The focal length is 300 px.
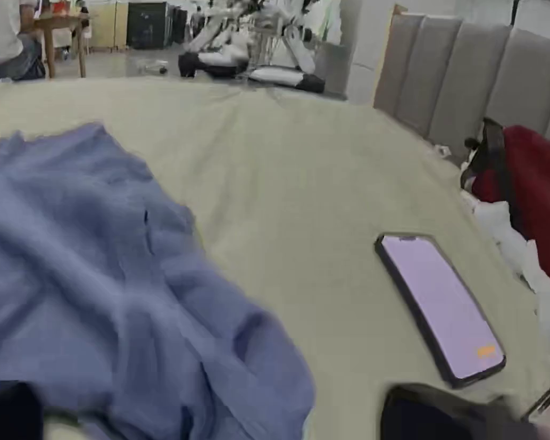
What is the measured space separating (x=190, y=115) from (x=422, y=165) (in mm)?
448

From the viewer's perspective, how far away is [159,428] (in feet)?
0.329

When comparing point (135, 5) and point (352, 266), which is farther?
point (135, 5)

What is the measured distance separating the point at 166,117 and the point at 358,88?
2.744 meters

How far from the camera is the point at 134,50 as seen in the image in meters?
5.509

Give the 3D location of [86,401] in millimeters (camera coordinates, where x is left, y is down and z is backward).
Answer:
(83, 84, -103)

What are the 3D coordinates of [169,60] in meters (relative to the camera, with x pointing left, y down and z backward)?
(1.689, -2.779, -4.521)

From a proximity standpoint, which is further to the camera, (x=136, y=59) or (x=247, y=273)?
(x=136, y=59)

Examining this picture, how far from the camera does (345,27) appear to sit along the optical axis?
277.7 centimetres

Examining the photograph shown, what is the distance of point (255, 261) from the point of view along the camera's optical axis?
24.1 centimetres

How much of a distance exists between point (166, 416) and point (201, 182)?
257 mm

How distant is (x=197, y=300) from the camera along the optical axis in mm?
164

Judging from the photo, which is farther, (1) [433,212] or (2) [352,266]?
(1) [433,212]

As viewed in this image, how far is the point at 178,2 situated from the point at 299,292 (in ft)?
25.045

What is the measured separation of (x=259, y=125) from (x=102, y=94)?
0.397 metres

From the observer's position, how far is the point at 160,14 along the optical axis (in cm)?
561.6

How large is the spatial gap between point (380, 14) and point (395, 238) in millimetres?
2957

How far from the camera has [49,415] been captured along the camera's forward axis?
102mm

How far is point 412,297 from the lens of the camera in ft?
0.796

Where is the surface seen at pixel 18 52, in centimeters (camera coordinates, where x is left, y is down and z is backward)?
(110.2, -80.2, -88.6)

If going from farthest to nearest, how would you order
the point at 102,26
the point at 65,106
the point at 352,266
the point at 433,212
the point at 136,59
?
1. the point at 102,26
2. the point at 136,59
3. the point at 65,106
4. the point at 433,212
5. the point at 352,266

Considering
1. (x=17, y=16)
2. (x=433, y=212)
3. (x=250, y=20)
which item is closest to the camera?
(x=433, y=212)

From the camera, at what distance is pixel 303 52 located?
2.585 m
